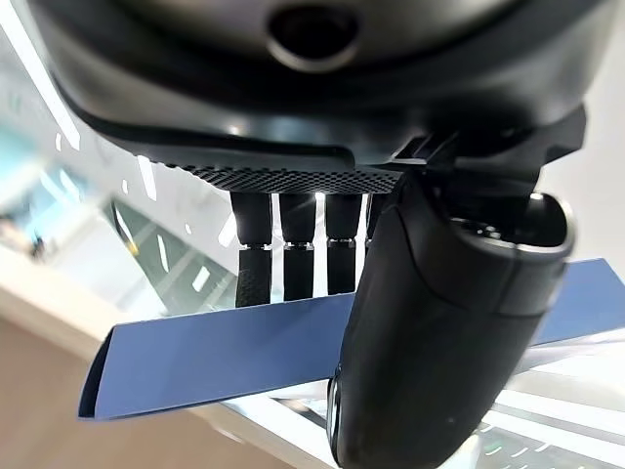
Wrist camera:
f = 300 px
Input: What's the camera's distance to the surface at (125, 402)?
A. 0.106 m
B. 0.064 m
C. 0.175 m
D. 0.039 m
Output: A
Input: From the camera, how far is the surface at (130, 360)?
A. 0.113 m
B. 0.248 m
Output: A
Input: Next: the surface at (400, 282) or the surface at (236, 384), which is closer to the camera?
A. the surface at (236, 384)
B. the surface at (400, 282)
Output: B
Input: Which is nearest the camera out of the surface at (230, 336) and the surface at (388, 438)?
A. the surface at (388, 438)
B. the surface at (230, 336)
Output: A
Input: At what distance from the camera does the surface at (379, 382) appear?
A. 0.147 m
B. 0.036 m
C. 0.018 m
D. 0.073 m
Output: D
